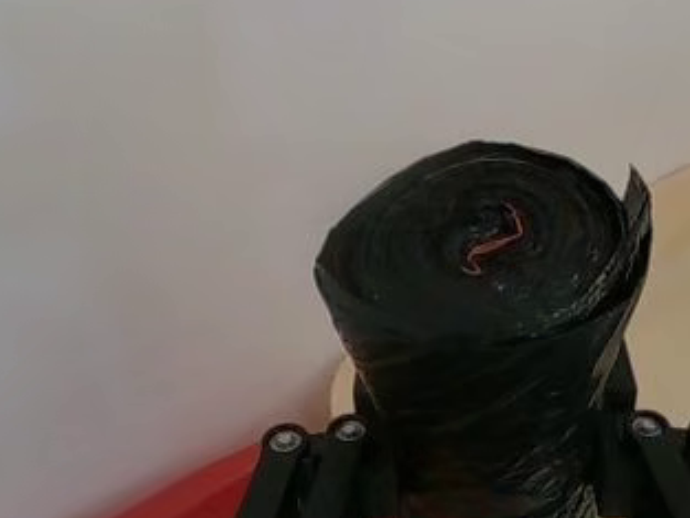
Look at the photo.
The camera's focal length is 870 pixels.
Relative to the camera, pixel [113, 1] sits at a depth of 27.6 centimetres.
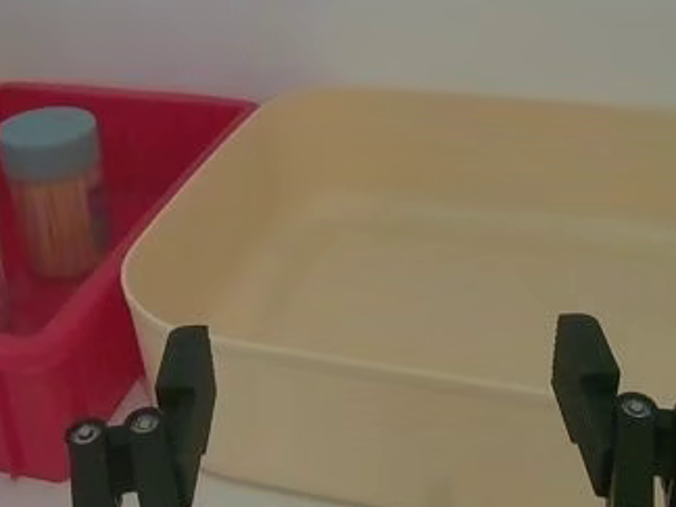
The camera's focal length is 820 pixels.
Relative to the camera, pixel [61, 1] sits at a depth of 52.6 centimetres.
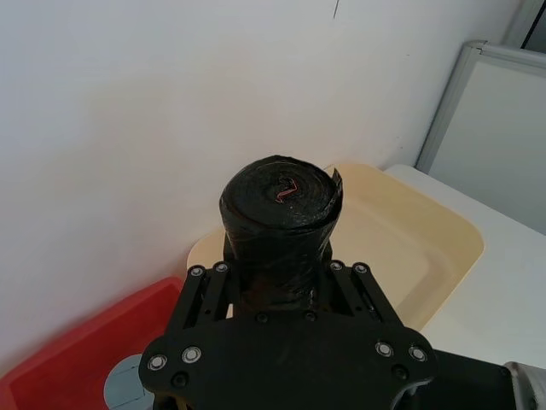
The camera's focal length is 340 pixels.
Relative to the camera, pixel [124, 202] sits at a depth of 31.5 centimetres.
